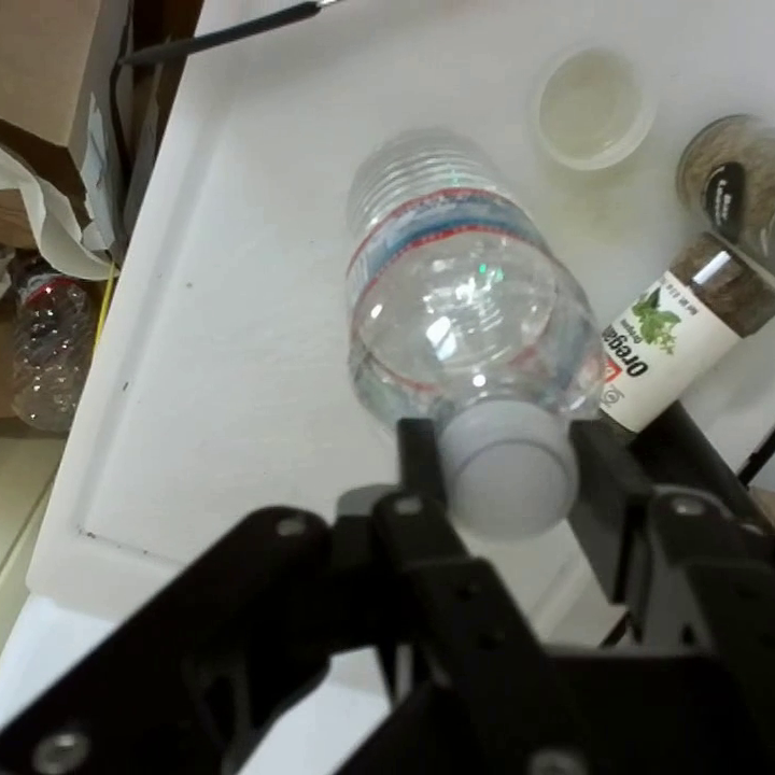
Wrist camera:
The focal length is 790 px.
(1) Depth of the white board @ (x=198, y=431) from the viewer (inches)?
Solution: 15.0 inches from the camera.
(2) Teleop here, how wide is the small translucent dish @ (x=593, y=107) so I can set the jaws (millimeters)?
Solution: The small translucent dish @ (x=593, y=107): about 44 millimeters.
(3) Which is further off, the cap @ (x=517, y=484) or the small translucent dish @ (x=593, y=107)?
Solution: It would be the small translucent dish.
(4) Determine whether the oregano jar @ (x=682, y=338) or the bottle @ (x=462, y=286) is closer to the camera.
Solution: The bottle is nearer.
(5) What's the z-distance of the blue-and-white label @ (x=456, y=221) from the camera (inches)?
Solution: The blue-and-white label @ (x=456, y=221) sits about 7.8 inches away.
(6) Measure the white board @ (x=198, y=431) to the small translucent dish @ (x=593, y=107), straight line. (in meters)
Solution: It's about 0.225 meters.
